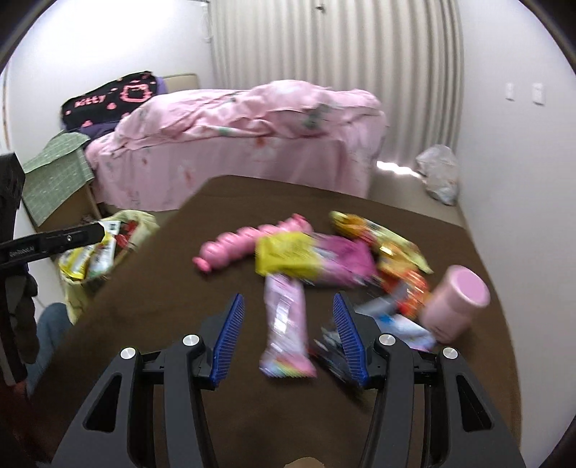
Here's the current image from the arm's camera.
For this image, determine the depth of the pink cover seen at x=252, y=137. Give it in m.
0.488 metres
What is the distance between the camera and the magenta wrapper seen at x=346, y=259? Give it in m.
0.254 metres
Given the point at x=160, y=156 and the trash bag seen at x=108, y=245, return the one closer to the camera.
the trash bag seen at x=108, y=245
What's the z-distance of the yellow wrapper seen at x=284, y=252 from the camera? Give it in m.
0.235 metres
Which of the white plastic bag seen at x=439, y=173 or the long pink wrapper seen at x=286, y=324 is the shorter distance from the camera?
the long pink wrapper
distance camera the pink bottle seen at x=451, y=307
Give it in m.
0.160 metres
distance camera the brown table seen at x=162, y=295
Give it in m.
0.209 metres
